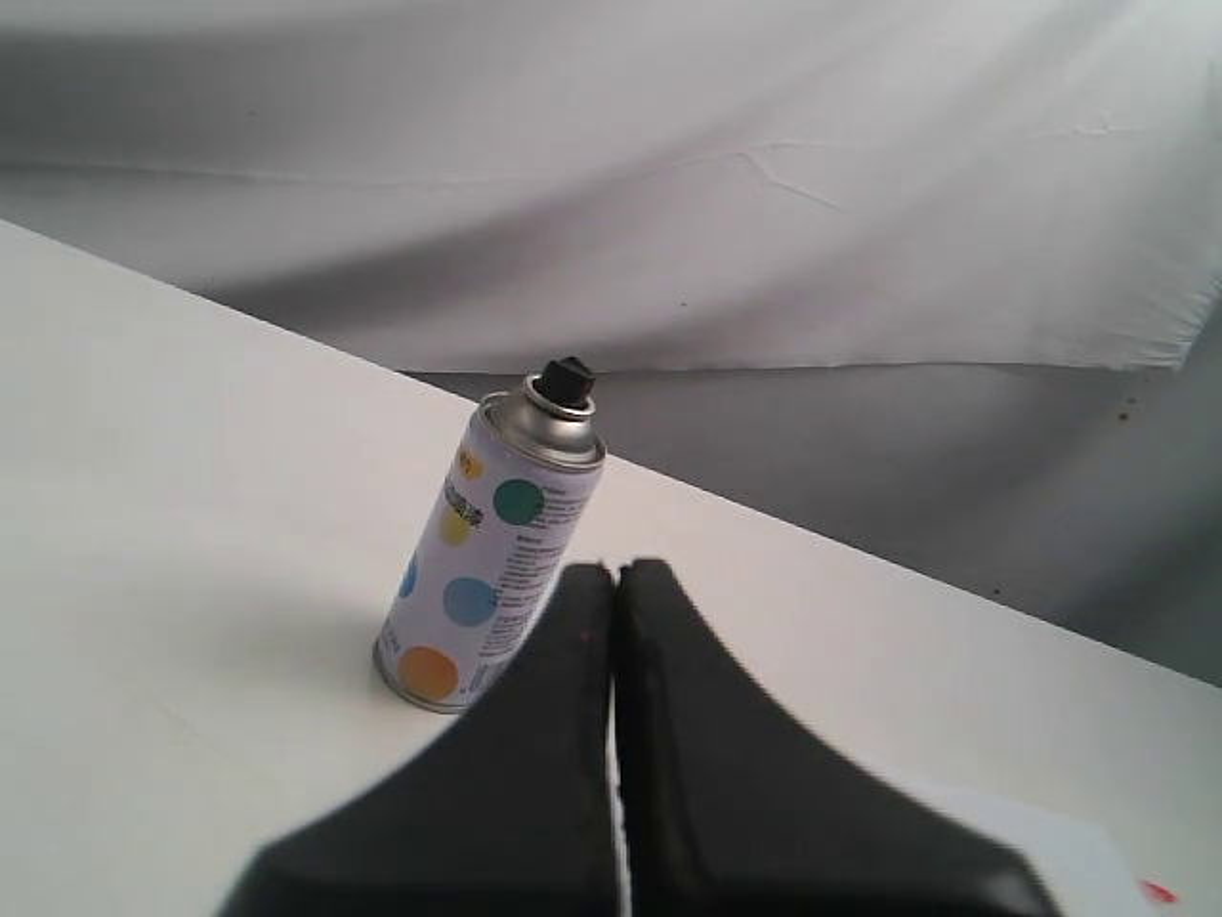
| required jaw opening for the spray can (mm) | 56 |
| the spray can near (x=520, y=482) to the black nozzle near (x=566, y=383) dist (mm) | 44 |
| the spray can long side (mm) | 163 |
| distance camera to the black nozzle near (x=566, y=383) (mm) | 378 |
| viewer distance to the spray can (mm) | 369 |
